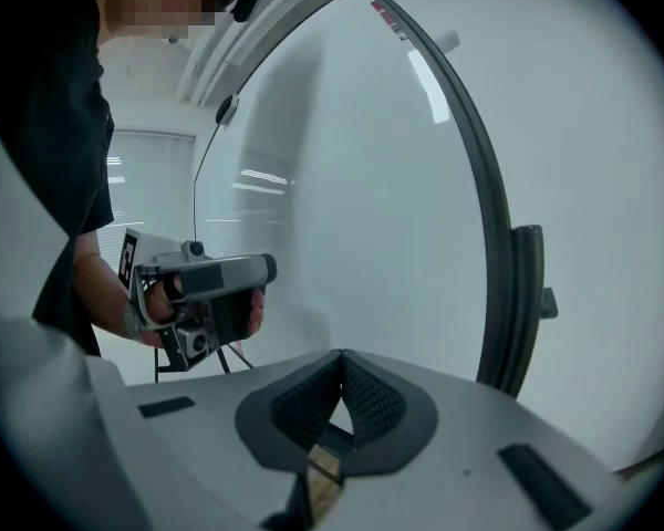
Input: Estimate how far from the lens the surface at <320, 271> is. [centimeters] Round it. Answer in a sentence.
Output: The surface at <320, 271> has a depth from the camera of 22cm.
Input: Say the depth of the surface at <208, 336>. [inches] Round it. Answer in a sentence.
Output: The surface at <208, 336> appears at a camera distance of 6in.
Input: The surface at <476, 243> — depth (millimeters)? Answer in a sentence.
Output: In this image, the depth of the surface at <476, 243> is roughly 104mm.
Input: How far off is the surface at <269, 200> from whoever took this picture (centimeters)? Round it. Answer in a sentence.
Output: From the viewpoint of this photo, the surface at <269, 200> is 28cm away.
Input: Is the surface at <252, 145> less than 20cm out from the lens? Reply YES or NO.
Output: NO
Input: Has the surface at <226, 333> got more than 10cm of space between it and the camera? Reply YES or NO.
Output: YES
